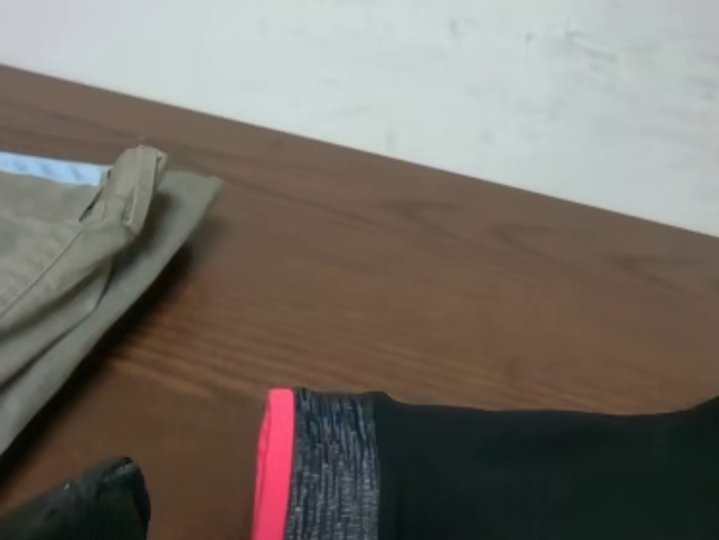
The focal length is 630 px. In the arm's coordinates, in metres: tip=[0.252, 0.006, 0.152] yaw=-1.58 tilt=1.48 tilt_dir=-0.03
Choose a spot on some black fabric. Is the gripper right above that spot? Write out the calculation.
Black fabric: pixel (558, 510)
Going straight down, the gripper lands: below the image
Gap right in the image ~ 0.091 m
Gap up in the image ~ 0.124 m
Image right, in the arm's axes = (cos(yaw), sin(yaw)) = (cos(-1.58), sin(-1.58)) = (-0.009, -1.000)
Image up, in the arm's axes = (-sin(yaw), cos(yaw)) = (1.000, -0.009)
Move = gap right * image right + gap up * image up = 0.091 * (-0.009, -1.000) + 0.124 * (1.000, -0.009) = (0.123, -0.092) m
Target = tip + move = (0.252, 0.006) + (0.123, -0.092) = (0.375, -0.086) m
Distance to move = sqrt(0.123**2 + (-0.092)**2) = 0.154 m
Lined up (within 0.02 m)? 0.154 >= 0.02, so no
